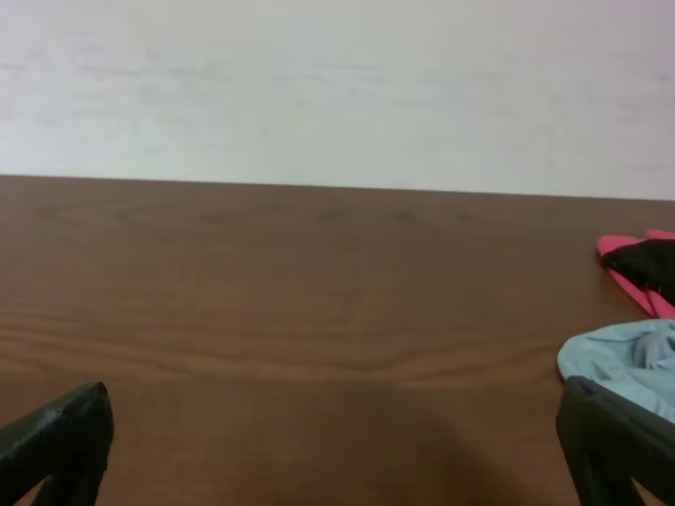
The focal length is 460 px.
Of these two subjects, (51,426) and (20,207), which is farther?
(20,207)

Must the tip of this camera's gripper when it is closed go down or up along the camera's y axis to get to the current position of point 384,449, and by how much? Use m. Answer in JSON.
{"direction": "down", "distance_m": 0.085}

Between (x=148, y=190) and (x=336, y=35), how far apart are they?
0.987 feet

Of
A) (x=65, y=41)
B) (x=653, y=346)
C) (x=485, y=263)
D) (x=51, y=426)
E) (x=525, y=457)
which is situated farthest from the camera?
(x=65, y=41)

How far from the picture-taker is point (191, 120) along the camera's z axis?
1.860 feet

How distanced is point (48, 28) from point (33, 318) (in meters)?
0.355

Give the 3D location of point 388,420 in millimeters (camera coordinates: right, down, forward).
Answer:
(33, 109, 296)

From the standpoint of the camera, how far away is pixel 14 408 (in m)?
0.289

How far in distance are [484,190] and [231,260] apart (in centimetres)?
35.9

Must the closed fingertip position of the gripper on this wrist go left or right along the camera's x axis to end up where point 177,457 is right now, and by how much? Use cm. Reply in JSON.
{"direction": "left", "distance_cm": 9.2}

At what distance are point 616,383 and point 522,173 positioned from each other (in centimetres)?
36.3

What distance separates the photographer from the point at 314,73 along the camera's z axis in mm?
541

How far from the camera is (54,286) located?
15.79 inches

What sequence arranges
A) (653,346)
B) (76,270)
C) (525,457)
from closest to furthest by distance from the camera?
(525,457) < (653,346) < (76,270)

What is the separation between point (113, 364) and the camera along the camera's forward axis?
32.5 centimetres

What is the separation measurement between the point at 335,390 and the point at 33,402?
0.654 ft

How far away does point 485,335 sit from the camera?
1.224 ft

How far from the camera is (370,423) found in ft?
0.963

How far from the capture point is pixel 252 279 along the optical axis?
0.425 meters

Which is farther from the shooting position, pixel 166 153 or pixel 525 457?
pixel 166 153

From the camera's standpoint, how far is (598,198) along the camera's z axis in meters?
0.624

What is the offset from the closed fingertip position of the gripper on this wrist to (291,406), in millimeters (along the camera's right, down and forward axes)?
(-29, 68, 208)

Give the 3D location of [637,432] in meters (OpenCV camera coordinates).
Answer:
(0.047, 0.028, 0.072)

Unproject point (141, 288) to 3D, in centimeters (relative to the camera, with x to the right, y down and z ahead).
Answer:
(-17.5, 3.2, 40.3)

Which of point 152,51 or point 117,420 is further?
point 152,51

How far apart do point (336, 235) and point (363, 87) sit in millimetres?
189

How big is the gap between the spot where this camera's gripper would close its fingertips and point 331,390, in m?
0.229
